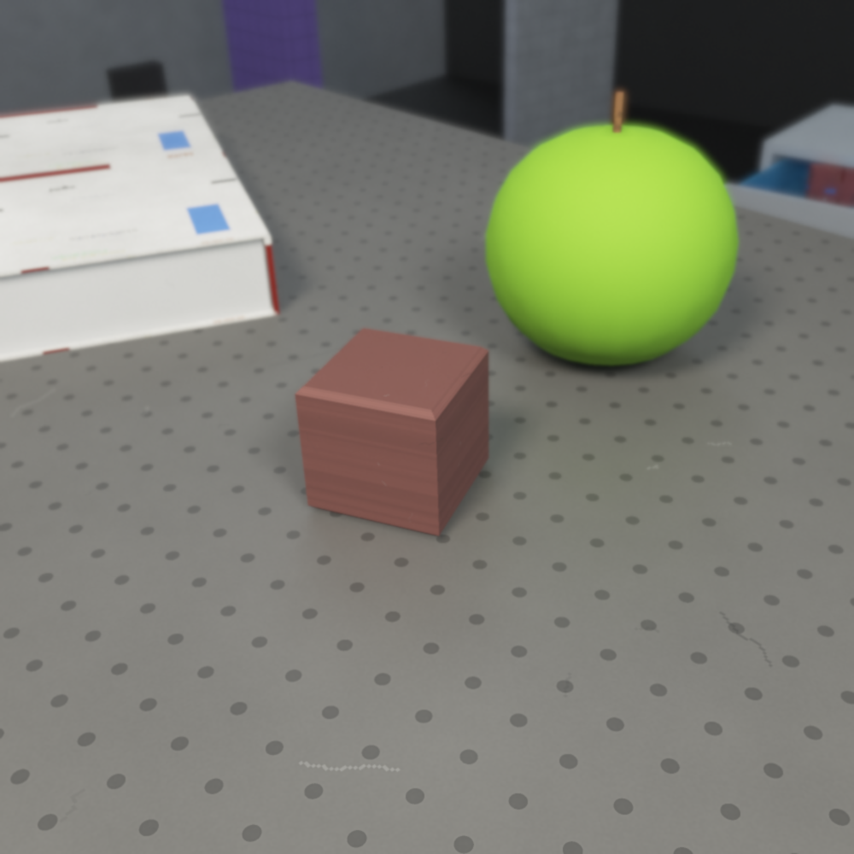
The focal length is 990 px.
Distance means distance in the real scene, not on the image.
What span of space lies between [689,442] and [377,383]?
86 millimetres

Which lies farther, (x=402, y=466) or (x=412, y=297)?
(x=412, y=297)

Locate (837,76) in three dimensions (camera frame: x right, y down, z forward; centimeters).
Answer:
(135.1, -115.5, 325.8)

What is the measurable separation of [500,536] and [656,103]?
381.4cm

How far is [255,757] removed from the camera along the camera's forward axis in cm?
17.0

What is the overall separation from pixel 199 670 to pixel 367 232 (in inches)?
8.97

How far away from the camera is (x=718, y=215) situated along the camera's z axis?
0.252m

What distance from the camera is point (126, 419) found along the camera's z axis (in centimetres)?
26.7

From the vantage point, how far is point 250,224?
0.313 metres

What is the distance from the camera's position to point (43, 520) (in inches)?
9.04

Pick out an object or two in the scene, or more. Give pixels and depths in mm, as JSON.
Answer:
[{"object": "block", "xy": [395, 429], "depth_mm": 207}]

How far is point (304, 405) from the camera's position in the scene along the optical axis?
214 millimetres

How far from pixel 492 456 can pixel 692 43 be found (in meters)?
3.685

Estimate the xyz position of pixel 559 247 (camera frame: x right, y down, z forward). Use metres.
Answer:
(0.033, -0.045, 0.248)

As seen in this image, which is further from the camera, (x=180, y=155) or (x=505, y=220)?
(x=180, y=155)

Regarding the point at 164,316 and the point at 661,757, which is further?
the point at 164,316

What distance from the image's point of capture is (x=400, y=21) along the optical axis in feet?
13.176

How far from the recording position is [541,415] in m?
0.262
